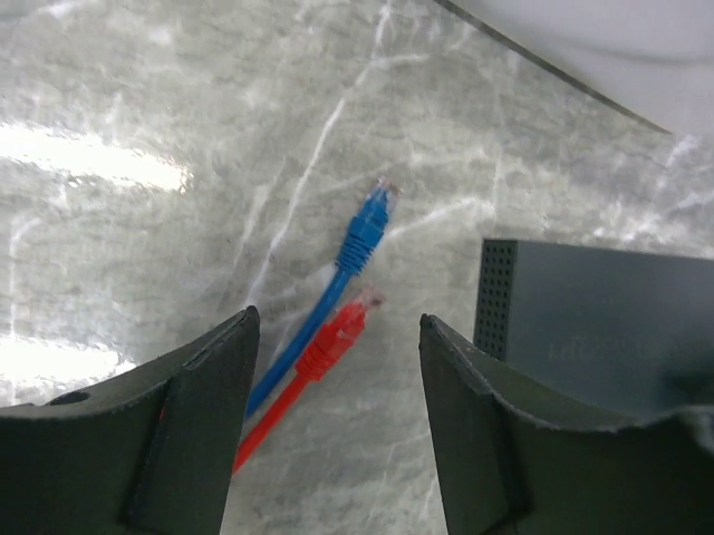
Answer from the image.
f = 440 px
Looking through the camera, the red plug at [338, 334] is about 16.3 centimeters away.
